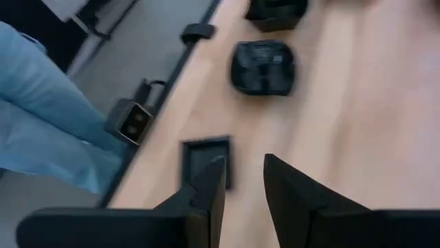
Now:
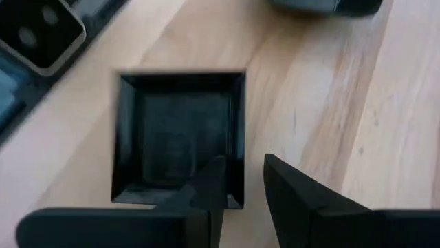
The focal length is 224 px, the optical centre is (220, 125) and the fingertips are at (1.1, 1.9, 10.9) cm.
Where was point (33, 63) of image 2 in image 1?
[132, 140]
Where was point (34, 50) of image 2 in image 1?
[133, 134]
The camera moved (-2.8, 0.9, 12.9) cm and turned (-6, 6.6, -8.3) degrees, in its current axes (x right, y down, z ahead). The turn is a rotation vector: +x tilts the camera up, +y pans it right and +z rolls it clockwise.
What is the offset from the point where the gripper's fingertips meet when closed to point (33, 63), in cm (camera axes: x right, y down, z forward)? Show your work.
In image 1: (132, 140)
Lens distortion: small
With the camera's turn undone = (132, 140) rotated by (6, -6.6, 8.3) degrees = (101, 101)
Shift in x = 101 - 33 = 68 px
Pixels from centre = 101 - 220 = -119 px
Depth = (focal length · move right - pixels from centre · move ahead) / shift = (224 · (-2.8) - (-119) · 12.9) / 68 = (-627.2 - (-1535.1)) / 68 = 907.9 / 68 = 13.4 cm
Right of the camera ≈ -11.4 cm
Down from the camera ≈ -3.8 cm
From the fingertips = (right, down, depth) - fingertips = (-11.4, -3.8, 13.4) - (1.1, 1.9, 10.9) = (-12.5, -5.7, 2.5) cm
Between the fingers? no
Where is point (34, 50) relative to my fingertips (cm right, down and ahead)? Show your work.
In image 1: (133, 134)
Lens distortion: small
With the camera's turn undone = (133, 134) rotated by (6, -6.6, 8.3) degrees = (103, 95)
Shift in x = 103 - 34 = 69 px
Pixels from centre = 103 - 220 = -117 px
Depth = (focal length · move right - pixels from centre · move ahead) / shift = (224 · (-2.8) - (-117) · 12.9) / 69 = (-627.2 - (-1509.3)) / 69 = 882.1 / 69 = 12.8 cm
Right of the camera ≈ -10.8 cm
Down from the camera ≈ -4.3 cm
From the fingertips = (right, down, depth) - fingertips = (-10.8, -4.3, 12.8) - (1.1, 1.9, 10.9) = (-11.9, -6.2, 1.9) cm
Between the fingers? no
